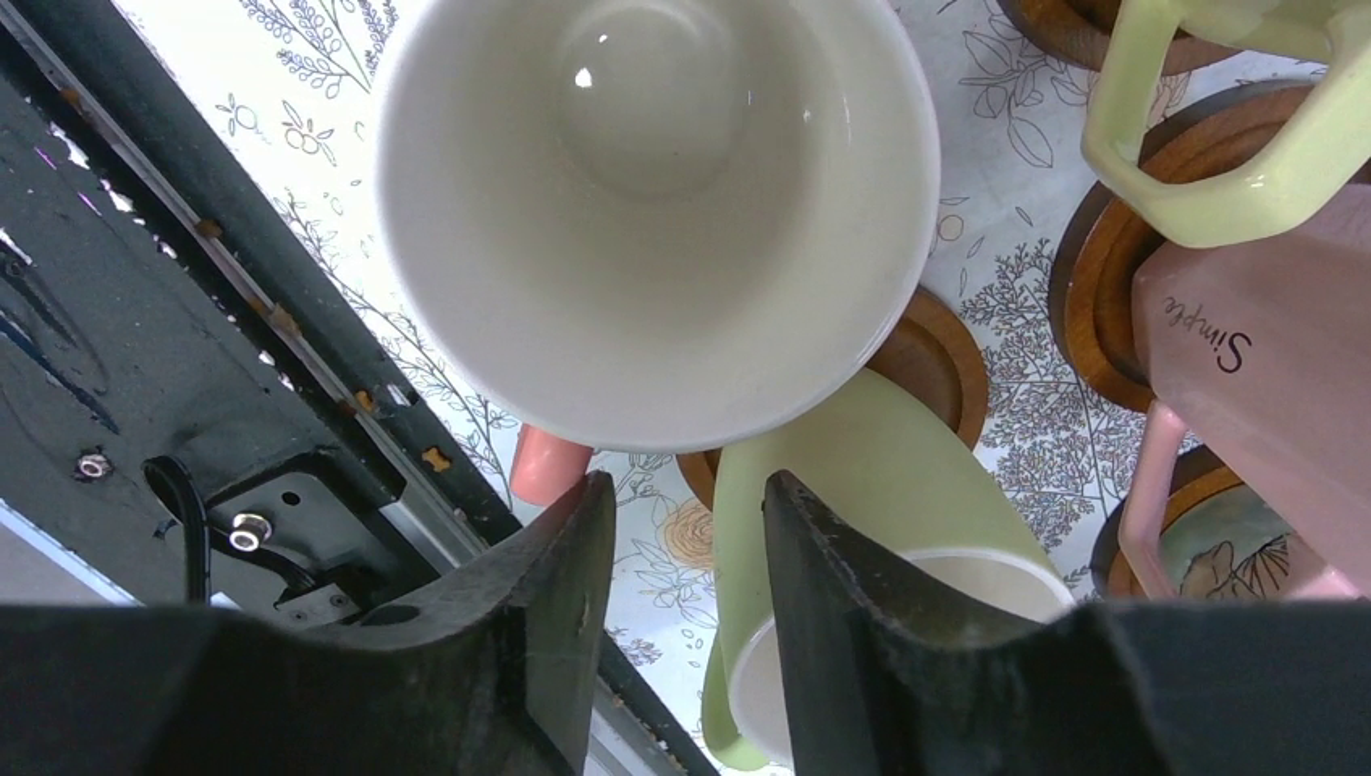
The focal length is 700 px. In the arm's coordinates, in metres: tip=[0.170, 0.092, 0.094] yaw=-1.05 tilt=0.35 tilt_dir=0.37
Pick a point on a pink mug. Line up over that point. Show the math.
Pink mug: at (1253, 307)
Spot straight below the gripper: (675, 310)
Offset right in the picture ≈ 0.140 m
Offset up in the picture ≈ 0.022 m
Picture right, in the arm's axes = (cos(yaw), sin(yaw)) = (cos(-1.05), sin(-1.05)) = (0.498, -0.867)
Picture up, in the arm's axes = (-sin(yaw), cos(yaw)) = (0.867, 0.498)
Move = offset right * picture right + offset up * picture up = 0.140 * (0.498, -0.867) + 0.022 * (0.867, 0.498) = (0.089, -0.110) m
New position = tip + move = (0.170, 0.092) + (0.089, -0.110) = (0.259, -0.018) m
Length of the move = sqrt(0.089^2 + (-0.110)^2) = 0.141 m
Lined up before the move (within 0.02 m)? 0.141 >= 0.02, so no
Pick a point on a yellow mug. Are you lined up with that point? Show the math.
Yellow mug: at (1244, 206)
Spot straight below the gripper: (675, 310)
Offset right in the picture ≈ 0.087 m
Offset up in the picture ≈ 0.061 m
Picture right, in the arm's axes = (cos(yaw), sin(yaw)) = (cos(-1.05), sin(-1.05)) = (0.498, -0.867)
Picture up, in the arm's axes = (-sin(yaw), cos(yaw)) = (0.867, 0.498)
Move = offset right * picture right + offset up * picture up = 0.087 * (0.498, -0.867) + 0.061 * (0.867, 0.498) = (0.096, -0.045) m
New position = tip + move = (0.170, 0.092) + (0.096, -0.045) = (0.266, 0.047) m
Length of the move = sqrt(0.096^2 + (-0.045)^2) = 0.106 m
Lined up (within 0.02 m)? 0.106 >= 0.02, so no
